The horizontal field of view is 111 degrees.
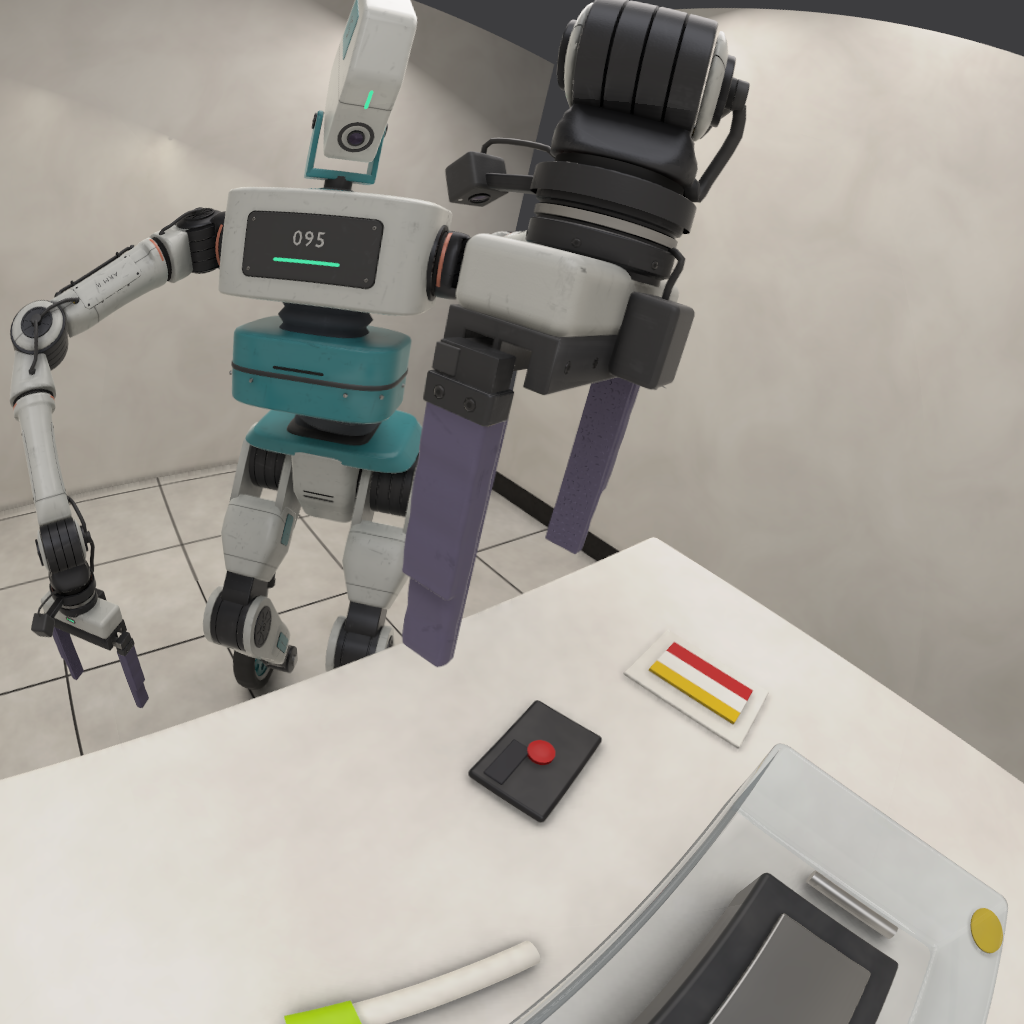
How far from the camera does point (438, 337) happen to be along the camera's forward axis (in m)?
2.740

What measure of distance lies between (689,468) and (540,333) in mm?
1752

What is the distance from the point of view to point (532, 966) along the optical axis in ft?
0.908

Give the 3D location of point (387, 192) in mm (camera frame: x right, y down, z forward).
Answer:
(-576, -1479, 2096)

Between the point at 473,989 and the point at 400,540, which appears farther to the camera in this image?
the point at 400,540

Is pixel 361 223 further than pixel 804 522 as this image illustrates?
No

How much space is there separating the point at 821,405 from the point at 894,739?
1.169 metres

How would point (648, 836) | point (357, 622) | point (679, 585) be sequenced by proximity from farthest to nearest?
1. point (357, 622)
2. point (679, 585)
3. point (648, 836)

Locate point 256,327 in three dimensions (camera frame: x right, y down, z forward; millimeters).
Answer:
(-393, -284, 716)

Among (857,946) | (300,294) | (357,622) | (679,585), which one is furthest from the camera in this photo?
(357,622)

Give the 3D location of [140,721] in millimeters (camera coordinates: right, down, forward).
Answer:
(-934, 527, 1028)

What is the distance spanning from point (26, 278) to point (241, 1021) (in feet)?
7.335

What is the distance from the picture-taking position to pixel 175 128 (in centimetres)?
132.9

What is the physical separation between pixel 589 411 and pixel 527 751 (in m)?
0.310

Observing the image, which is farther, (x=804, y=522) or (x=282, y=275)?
(x=804, y=522)

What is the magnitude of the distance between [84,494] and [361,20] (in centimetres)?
217.8

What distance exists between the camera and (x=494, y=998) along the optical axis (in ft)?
0.823

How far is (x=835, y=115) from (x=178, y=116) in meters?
2.279

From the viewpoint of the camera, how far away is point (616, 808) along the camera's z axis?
0.416 m

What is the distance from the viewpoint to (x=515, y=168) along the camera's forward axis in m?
2.468

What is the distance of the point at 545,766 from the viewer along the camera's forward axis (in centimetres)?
43.6

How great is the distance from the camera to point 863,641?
1421 millimetres

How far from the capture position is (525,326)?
16.9 cm
